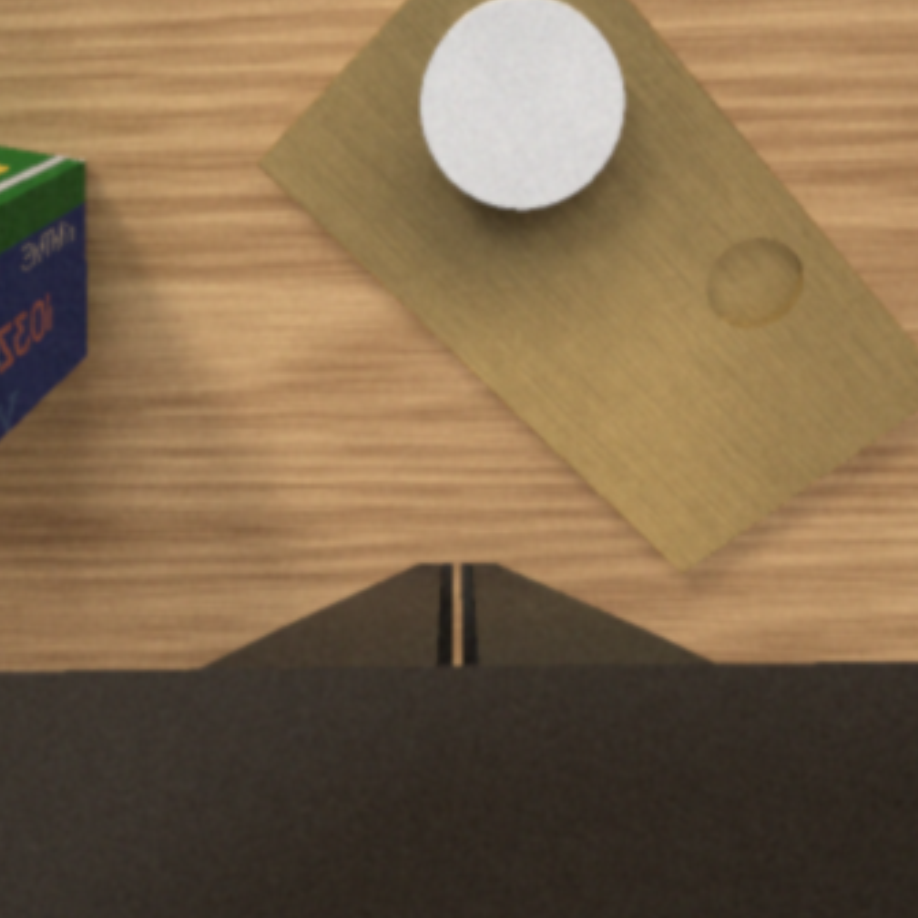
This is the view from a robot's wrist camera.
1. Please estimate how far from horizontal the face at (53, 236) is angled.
Roughly 90 deg.
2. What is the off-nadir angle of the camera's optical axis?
Roughly 29 deg.
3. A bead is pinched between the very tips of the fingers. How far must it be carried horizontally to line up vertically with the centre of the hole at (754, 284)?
Roughly 2 in.
